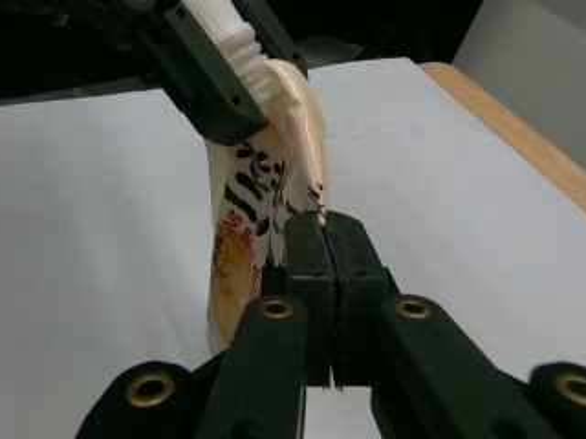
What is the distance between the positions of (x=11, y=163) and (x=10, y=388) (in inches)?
7.59

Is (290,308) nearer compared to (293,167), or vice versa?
(290,308)

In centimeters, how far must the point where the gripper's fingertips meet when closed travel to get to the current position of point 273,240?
2.3

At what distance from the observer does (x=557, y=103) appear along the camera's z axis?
4.342 ft

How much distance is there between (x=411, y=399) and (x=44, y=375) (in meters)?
0.238

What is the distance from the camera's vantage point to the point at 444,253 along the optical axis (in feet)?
1.054

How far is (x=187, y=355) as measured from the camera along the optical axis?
0.791ft

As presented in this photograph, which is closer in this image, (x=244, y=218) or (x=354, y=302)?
(x=354, y=302)

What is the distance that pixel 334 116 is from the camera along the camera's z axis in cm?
42.4

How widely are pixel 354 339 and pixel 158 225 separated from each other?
9.91 inches

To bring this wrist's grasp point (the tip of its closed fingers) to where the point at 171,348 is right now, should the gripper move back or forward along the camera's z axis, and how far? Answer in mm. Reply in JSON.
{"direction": "forward", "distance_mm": 130}

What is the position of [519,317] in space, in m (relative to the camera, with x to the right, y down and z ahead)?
(0.164, 0.071, 0.291)

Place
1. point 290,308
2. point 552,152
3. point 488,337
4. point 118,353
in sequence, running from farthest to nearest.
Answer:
point 552,152 > point 488,337 > point 118,353 > point 290,308

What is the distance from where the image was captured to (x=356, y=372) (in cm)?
8.0

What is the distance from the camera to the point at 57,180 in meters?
0.318

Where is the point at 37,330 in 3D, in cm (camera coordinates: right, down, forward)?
(-15.6, 6.8, 23.9)

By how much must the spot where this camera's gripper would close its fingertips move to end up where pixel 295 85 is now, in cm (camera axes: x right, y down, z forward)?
(-0.6, -4.6, 0.4)

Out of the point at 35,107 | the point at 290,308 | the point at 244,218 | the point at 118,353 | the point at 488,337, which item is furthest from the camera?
the point at 35,107

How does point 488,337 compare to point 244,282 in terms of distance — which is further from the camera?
point 488,337

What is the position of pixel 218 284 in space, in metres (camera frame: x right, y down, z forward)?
(-0.033, 0.029, 0.176)

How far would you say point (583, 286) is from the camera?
31.8cm

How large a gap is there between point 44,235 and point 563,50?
1.518 m

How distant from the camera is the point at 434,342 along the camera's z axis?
2.40 inches

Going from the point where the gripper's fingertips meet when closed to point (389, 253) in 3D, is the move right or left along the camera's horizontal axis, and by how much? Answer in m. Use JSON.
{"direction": "right", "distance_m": 0.069}

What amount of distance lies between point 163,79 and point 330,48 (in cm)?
159.7

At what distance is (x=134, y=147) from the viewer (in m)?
0.354

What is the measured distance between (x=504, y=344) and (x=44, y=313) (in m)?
0.304
